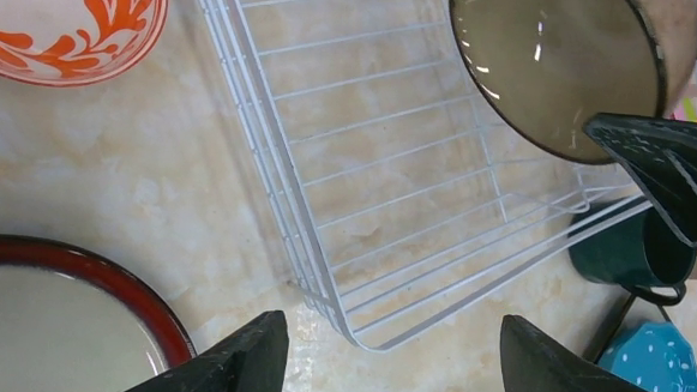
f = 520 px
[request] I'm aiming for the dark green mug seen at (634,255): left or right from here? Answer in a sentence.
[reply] The side of the gripper that the dark green mug seen at (634,255) is on is the right.
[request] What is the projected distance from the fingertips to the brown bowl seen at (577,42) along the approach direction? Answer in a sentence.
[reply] In the gripper's forward direction, the gap from the tips to the brown bowl seen at (577,42) measures 6.8 inches.
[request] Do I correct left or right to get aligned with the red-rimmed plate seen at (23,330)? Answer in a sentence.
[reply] To bring the tool in line with the red-rimmed plate seen at (23,330), nudge it left.
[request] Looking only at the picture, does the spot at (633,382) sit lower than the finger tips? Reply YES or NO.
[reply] YES.
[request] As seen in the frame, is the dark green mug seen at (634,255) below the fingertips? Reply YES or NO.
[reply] NO.
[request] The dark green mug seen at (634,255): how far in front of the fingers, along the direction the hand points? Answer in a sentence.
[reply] The forward offset of the dark green mug seen at (634,255) from the gripper's fingertips along the tool axis is 8.4 inches.
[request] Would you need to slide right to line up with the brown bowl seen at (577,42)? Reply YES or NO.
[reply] YES.
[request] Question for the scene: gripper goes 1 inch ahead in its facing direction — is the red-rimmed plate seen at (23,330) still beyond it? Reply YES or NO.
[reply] YES.
